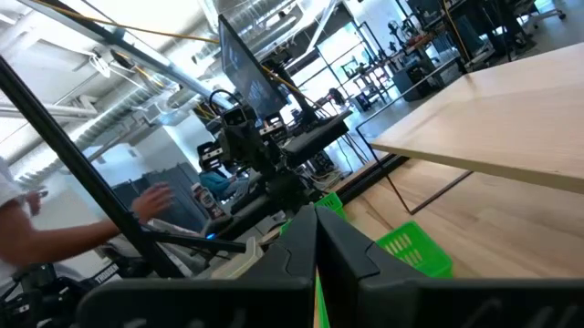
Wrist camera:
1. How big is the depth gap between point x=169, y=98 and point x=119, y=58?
about 793 millimetres
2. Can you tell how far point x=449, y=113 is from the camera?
about 362 millimetres
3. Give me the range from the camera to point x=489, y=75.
about 402 millimetres
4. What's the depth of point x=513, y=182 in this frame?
about 413 millimetres
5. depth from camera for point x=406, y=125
about 435 millimetres
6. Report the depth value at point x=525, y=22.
about 3162 millimetres
